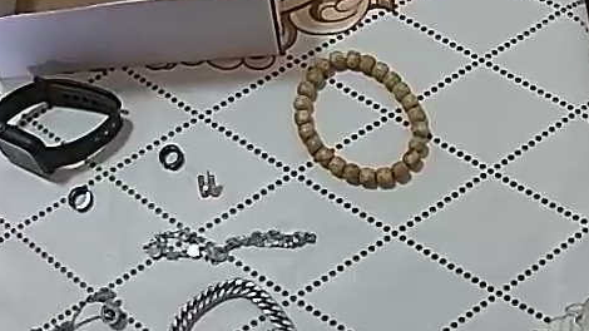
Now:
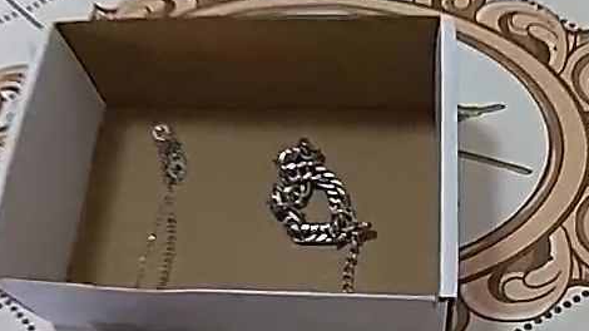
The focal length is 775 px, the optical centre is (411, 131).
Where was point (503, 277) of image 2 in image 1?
[320, 6]
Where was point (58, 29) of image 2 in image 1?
out of view
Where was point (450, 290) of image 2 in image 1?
out of view
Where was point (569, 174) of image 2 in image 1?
out of view
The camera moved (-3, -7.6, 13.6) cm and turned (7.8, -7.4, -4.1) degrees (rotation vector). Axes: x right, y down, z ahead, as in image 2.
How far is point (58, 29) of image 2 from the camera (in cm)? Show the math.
Same point in image 1: out of view, so can't triangulate
Depth by eye: about 31.6 cm
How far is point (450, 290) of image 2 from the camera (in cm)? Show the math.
Same point in image 1: out of view, so can't triangulate
Depth by eye: about 25.1 cm
